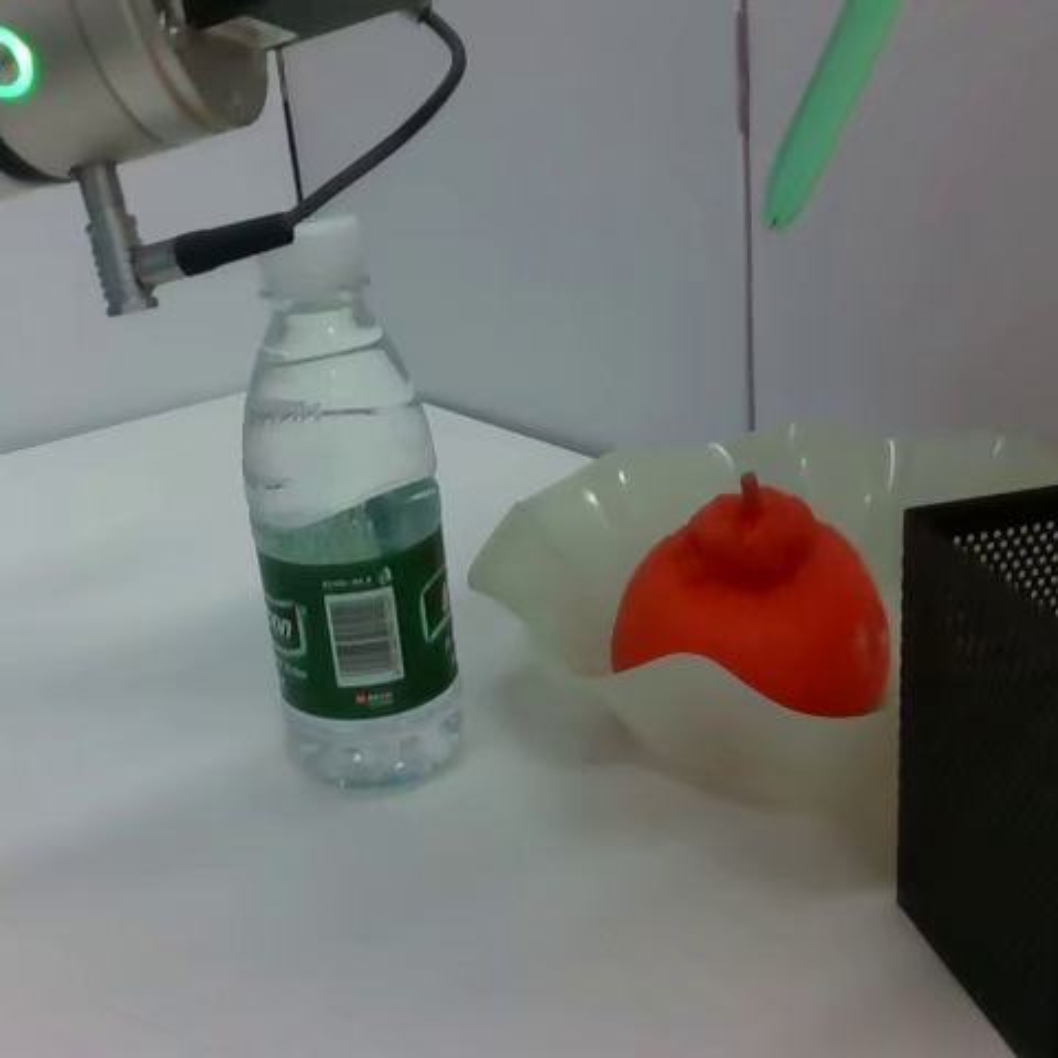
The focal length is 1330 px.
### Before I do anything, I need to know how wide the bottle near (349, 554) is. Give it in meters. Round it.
0.06 meters

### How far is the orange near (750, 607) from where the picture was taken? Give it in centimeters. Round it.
About 42 centimeters.

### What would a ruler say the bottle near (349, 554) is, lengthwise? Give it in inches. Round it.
I'd put the bottle near (349, 554) at 7 inches.

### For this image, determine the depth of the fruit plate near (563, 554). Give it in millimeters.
Looks like 487 millimeters.

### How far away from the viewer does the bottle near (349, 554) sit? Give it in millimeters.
It's roughly 397 millimeters from the lens.

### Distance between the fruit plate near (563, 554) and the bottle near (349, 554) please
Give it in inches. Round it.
Roughly 5 inches.

